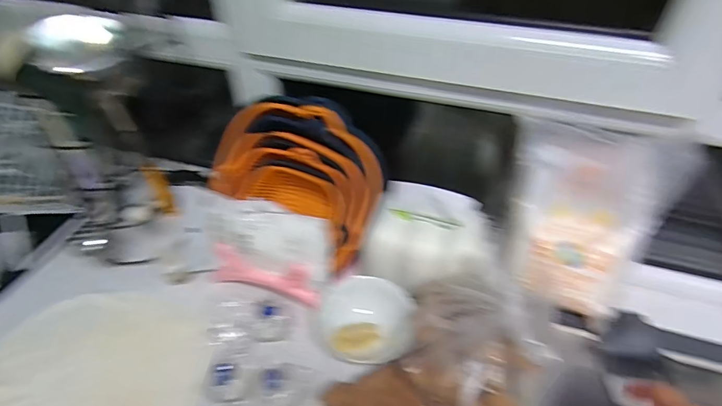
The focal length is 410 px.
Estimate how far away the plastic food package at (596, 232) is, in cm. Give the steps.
Edge pixels: (594, 126), (594, 319)
Physical size ~ 24.9 cm
Size in the image = 319 - 126 = 193 px
Depth = focal length * physical size / size in the image = 410 * 24.9 / 193 = 52.9 cm
